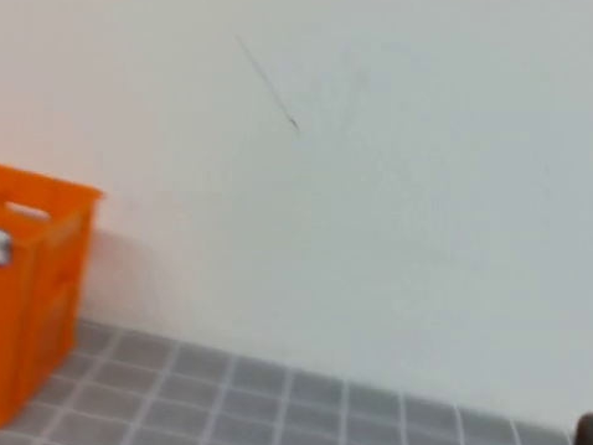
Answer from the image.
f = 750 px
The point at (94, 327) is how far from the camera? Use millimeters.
Roughly 628 mm.
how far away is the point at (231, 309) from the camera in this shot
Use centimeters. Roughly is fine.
Roughly 63 cm.
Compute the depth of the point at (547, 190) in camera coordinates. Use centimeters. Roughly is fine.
Roughly 58 cm.
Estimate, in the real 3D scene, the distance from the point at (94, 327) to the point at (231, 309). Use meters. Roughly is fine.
Roughly 0.11 m.
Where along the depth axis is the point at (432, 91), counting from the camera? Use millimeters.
Roughly 564 mm.
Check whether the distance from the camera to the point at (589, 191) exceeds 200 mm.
Yes.
